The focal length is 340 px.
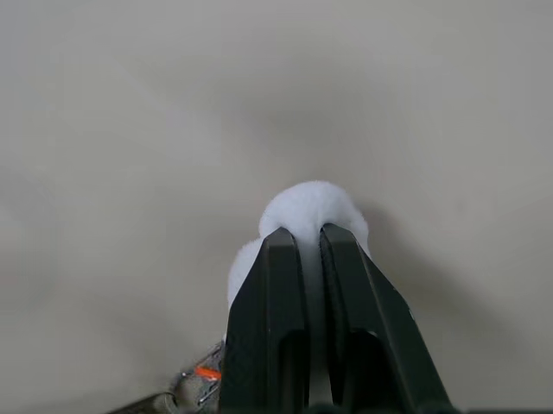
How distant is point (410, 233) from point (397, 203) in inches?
0.40

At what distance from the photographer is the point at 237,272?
0.358 feet

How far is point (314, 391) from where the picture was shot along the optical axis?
0.073 m

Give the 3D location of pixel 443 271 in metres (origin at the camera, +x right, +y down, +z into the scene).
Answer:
(0.053, 0.020, 0.104)

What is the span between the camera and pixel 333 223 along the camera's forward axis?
8.8 centimetres

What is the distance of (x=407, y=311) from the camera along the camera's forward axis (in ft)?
0.214

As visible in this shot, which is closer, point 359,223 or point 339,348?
point 339,348

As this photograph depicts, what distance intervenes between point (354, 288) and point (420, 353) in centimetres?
1.5

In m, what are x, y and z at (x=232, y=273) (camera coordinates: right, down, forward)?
(-0.012, 0.020, 0.105)

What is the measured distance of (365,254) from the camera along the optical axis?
75 millimetres

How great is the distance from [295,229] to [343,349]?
0.033 metres

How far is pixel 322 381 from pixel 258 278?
27 millimetres

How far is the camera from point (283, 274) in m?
0.069

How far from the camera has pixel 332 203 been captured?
0.093 metres

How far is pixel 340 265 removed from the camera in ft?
0.230

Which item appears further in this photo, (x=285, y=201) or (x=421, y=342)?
(x=285, y=201)

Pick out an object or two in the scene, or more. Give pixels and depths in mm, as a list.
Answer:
- pom-pom (305, 210): 89 mm
